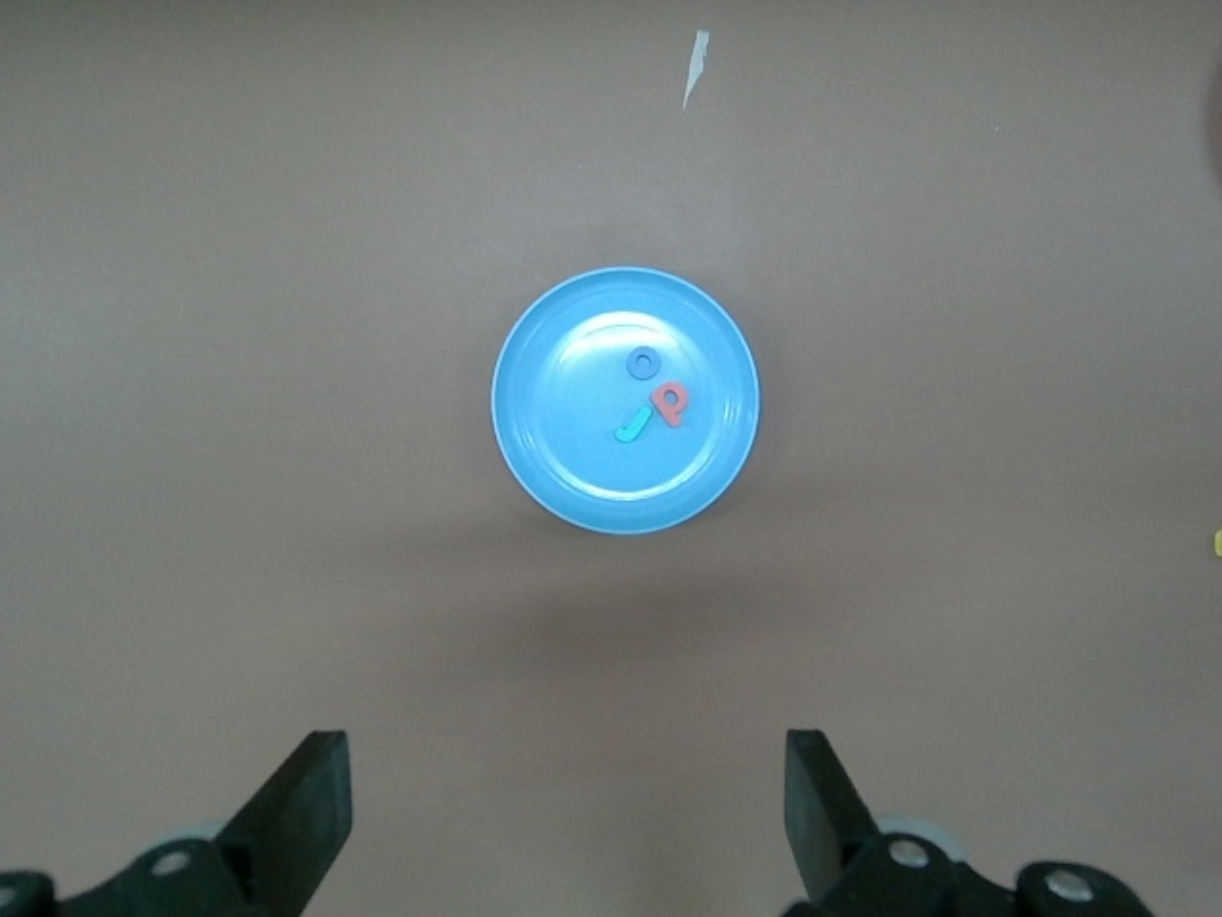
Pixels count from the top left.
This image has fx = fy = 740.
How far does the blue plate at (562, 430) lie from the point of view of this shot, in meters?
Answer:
Roughly 0.566 meters.
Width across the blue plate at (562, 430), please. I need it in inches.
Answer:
Looks like 7.9 inches.
